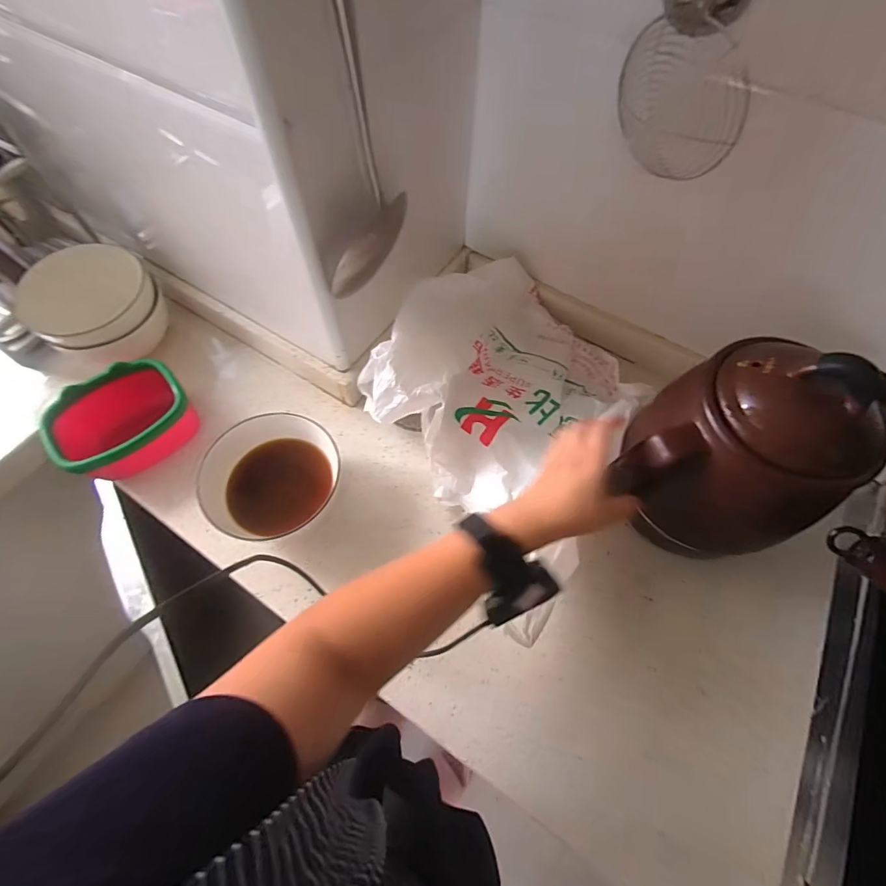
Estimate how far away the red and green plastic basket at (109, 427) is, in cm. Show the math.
Edge pixels: (47, 455), (185, 391)
Real size ≈ 19.9 cm
Size in pixels = √((185 - 47)² + (455 - 391)²) = 152 px
Focal length ≈ 430 px
Distance = focal length · real size / size in pixels = 430 · 19.9 / 152 = 56.3 cm
